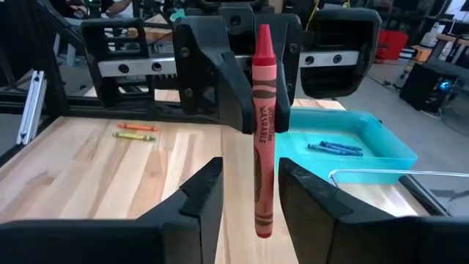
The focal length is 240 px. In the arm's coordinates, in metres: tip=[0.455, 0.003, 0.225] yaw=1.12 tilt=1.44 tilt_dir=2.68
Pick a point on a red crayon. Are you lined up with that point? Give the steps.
Red crayon: pixel (262, 132)
Going straight down, the gripper lands at: (255, 170)
Offset right in the image ~ -0.001 m
Offset up in the image ~ -0.006 m (as if seen from straight overhead; perspective puts the point's pixel above the landing spot)
Image right, in the arm's axes = (cos(yaw), sin(yaw)) = (cos(1.12), sin(1.12)) = (0.436, 0.900)
Image up, in the arm's axes = (-sin(yaw), cos(yaw)) = (-0.900, 0.436)
Move = offset right * image right + offset up * image up = -0.001 * (0.436, 0.900) + (-0.006) * (-0.900, 0.436) = (0.005, -0.004) m
Goal = tip + move = (0.455, 0.003) + (0.005, -0.004) = (0.460, -0.001) m
Distance to move = sqrt(0.005**2 + (-0.004)**2) = 0.006 m
Lined up (within 0.02 m)? 0.006 < 0.02, so yes
